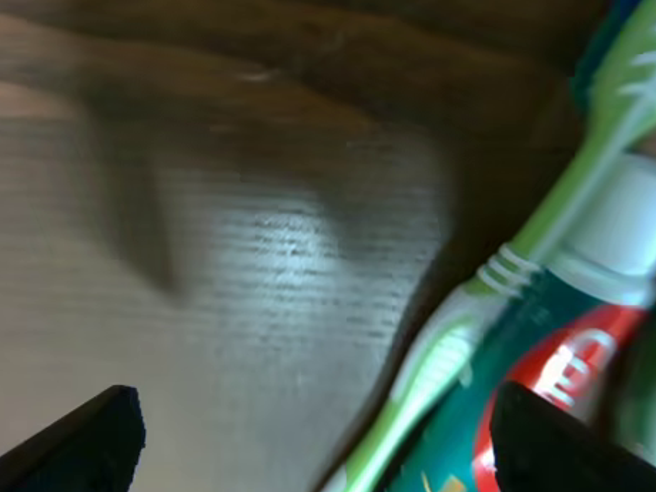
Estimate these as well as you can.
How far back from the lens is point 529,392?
Roughly 8.7 centimeters.
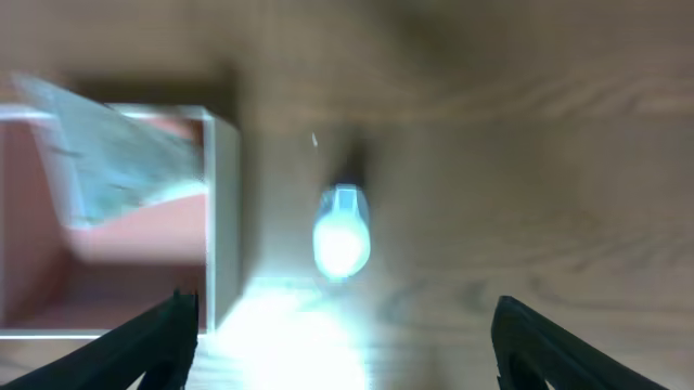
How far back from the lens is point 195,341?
Roughly 9.7 centimeters.
